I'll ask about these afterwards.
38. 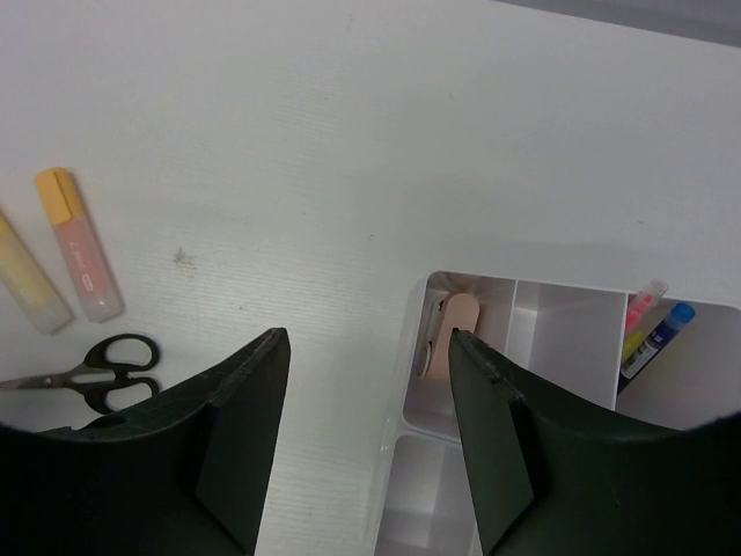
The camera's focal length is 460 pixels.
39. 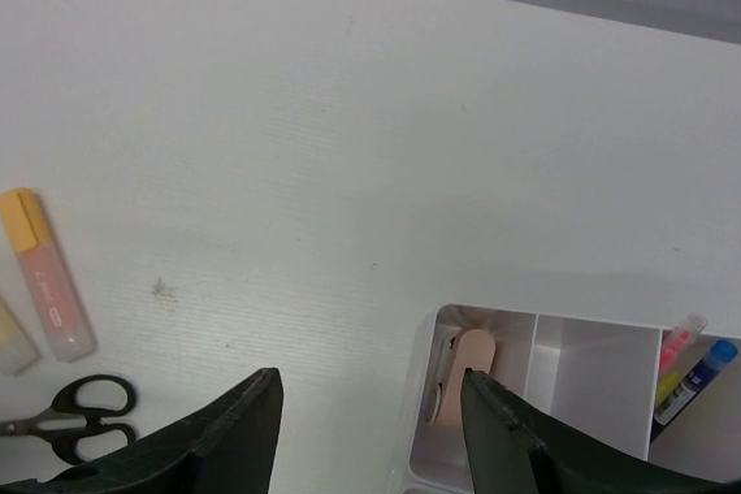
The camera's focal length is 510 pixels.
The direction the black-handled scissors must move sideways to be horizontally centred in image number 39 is right.
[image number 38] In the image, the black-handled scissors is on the left.
